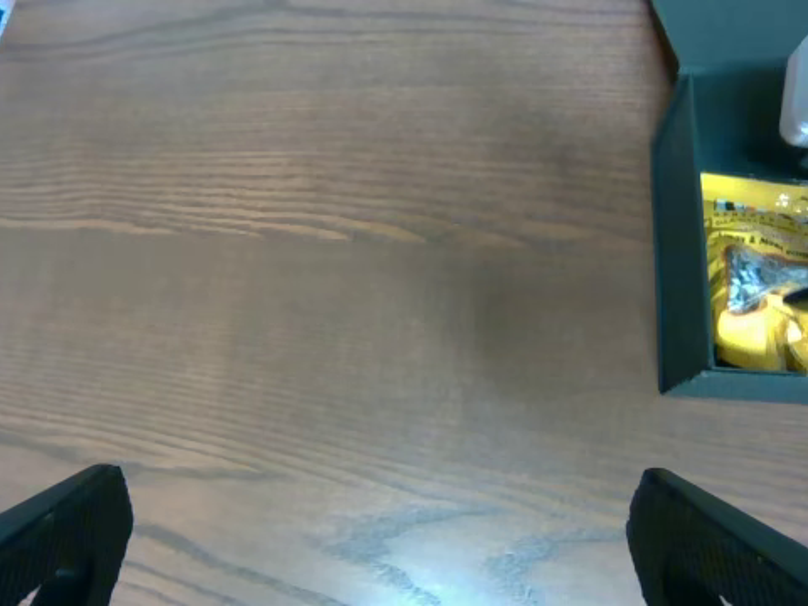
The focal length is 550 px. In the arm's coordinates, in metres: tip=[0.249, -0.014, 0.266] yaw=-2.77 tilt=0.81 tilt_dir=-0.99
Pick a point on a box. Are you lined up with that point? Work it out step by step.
Box: pixel (734, 39)
Going straight down, the gripper lands at: (462, 494)
Error right in the image ≈ 0.178 m
Error up in the image ≈ 0.257 m
Image right, in the arm's axes = (cos(yaw), sin(yaw)) = (cos(-2.77), sin(-2.77)) = (-0.932, -0.363)
Image up, in the arm's axes = (-sin(yaw), cos(yaw)) = (0.363, -0.932)
Move = error right · image right + error up · image up = 0.178 · (-0.932, -0.363) + 0.257 · (0.363, -0.932) = (-0.073, -0.304) m
Goal = tip + move = (0.249, -0.014) + (-0.073, -0.304) = (0.176, -0.318) m
Distance to move = √((-0.073)² + (-0.304)²) = 0.313 m
Lined up (within 0.02 m)? 0.313 ≥ 0.02, so no
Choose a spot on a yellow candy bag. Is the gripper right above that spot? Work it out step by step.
Yellow candy bag: pixel (795, 234)
Going straight down, the gripper lands at: (462, 494)
Error right in the image ≈ 0.205 m
Error up in the image ≈ 0.146 m
Image right, in the arm's axes = (cos(yaw), sin(yaw)) = (cos(-2.77), sin(-2.77)) = (-0.932, -0.363)
Image up, in the arm's axes = (-sin(yaw), cos(yaw)) = (0.363, -0.932)
Move = error right · image right + error up · image up = 0.205 · (-0.932, -0.363) + 0.146 · (0.363, -0.932) = (-0.138, -0.210) m
Goal = tip + move = (0.249, -0.014) + (-0.138, -0.210) = (0.111, -0.224) m
Distance to move = √((-0.138)² + (-0.210)²) = 0.251 m
Lined up (within 0.02 m)? 0.251 ≥ 0.02, so no
